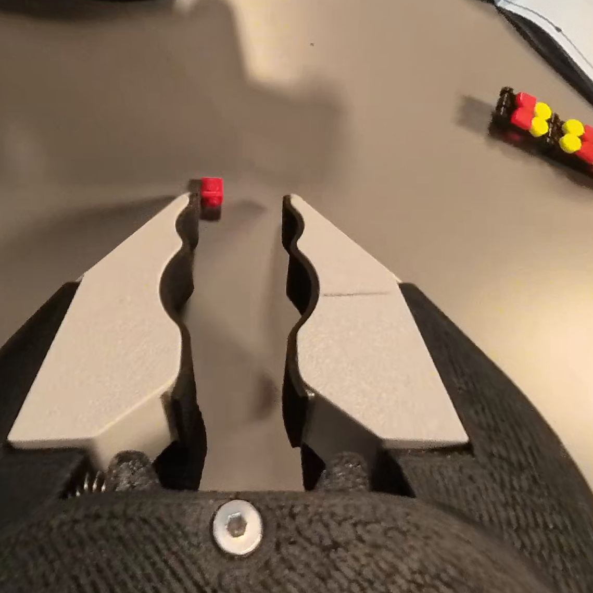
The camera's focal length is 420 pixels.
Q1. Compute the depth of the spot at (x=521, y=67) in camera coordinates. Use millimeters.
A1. 201 mm

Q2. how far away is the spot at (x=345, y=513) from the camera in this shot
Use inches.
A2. 2.2 in

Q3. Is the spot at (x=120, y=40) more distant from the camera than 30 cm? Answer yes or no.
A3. no

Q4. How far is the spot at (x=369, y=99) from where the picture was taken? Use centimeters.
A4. 17.7 cm

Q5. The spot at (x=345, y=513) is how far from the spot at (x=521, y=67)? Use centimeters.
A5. 22.3 cm

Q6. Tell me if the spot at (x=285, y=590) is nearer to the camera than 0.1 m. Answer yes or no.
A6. yes

